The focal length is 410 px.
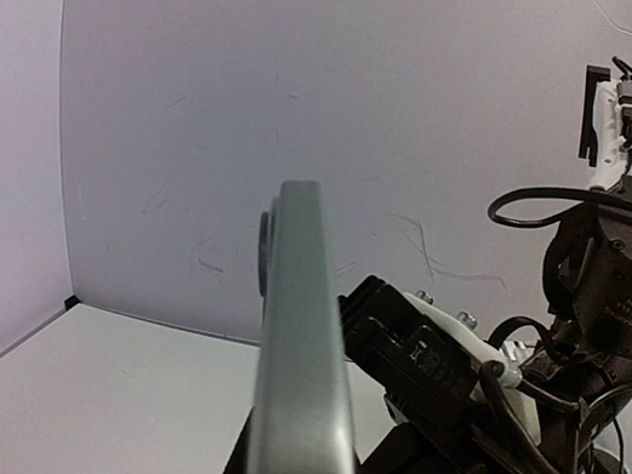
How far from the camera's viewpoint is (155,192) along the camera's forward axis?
63.2cm

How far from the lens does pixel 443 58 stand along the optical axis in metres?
0.513

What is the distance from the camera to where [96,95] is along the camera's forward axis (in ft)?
1.955

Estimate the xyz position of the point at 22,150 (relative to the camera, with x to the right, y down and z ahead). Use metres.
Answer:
(-0.473, -0.133, 0.539)

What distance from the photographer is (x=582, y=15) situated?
0.457m

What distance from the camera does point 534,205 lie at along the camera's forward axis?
556 millimetres

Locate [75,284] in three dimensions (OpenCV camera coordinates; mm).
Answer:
(-471, 100, 718)

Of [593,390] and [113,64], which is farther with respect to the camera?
[113,64]

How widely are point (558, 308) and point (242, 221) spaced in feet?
1.654

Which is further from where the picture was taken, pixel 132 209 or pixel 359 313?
pixel 132 209

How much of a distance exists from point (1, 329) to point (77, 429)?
10.43 inches

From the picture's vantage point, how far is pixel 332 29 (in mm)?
521

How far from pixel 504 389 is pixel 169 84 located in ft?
1.992

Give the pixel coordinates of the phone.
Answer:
(301, 349)

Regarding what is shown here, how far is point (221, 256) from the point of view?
0.647 metres

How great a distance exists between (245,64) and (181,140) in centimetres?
15.3

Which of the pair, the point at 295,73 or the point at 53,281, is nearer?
the point at 295,73

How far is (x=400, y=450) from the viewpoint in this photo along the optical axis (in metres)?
0.149
